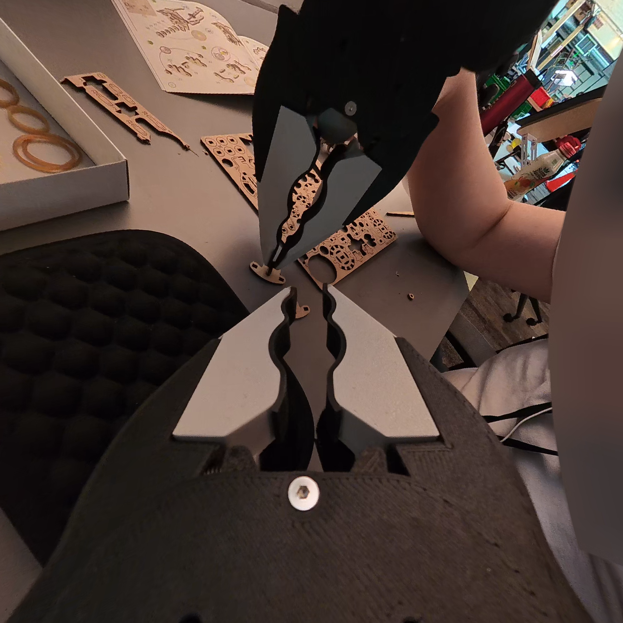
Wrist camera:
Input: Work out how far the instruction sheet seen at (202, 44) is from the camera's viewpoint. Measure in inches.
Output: Depth: 11.2 inches.
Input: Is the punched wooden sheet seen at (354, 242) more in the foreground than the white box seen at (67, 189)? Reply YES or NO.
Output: NO
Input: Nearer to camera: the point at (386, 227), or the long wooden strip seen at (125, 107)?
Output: The long wooden strip seen at (125, 107) is nearer.
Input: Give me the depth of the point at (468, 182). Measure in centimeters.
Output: Around 28.2 centimeters.
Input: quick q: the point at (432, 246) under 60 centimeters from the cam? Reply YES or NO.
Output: YES
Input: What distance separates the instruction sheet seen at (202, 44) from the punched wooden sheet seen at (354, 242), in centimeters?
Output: It's about 27.2 centimeters.
